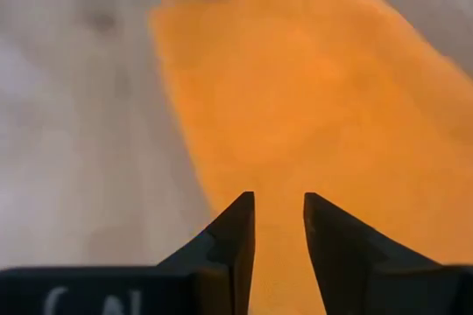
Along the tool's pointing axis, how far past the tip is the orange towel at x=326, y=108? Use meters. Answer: 0.118 m or so.
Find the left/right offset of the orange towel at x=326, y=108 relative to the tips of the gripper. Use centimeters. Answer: Roughly 3.8 cm right.
